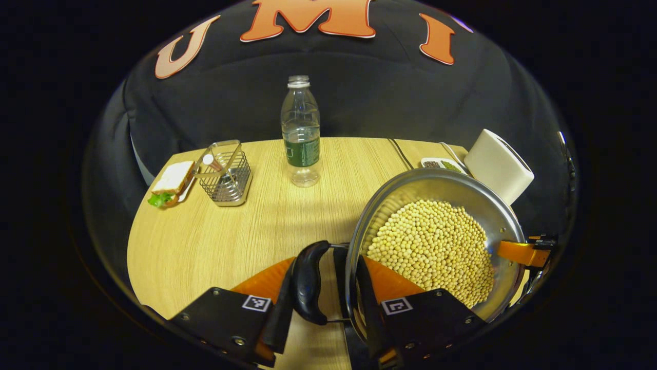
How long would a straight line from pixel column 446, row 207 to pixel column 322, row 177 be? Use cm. 25.4 centimetres.
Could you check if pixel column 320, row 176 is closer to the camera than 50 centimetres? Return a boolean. True
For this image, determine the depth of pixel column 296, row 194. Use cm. 32.0 centimetres.
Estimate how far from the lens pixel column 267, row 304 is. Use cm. 6.0 centimetres.
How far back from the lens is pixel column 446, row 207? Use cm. 19.8 centimetres.
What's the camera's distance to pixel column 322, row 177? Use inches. 14.0 inches.
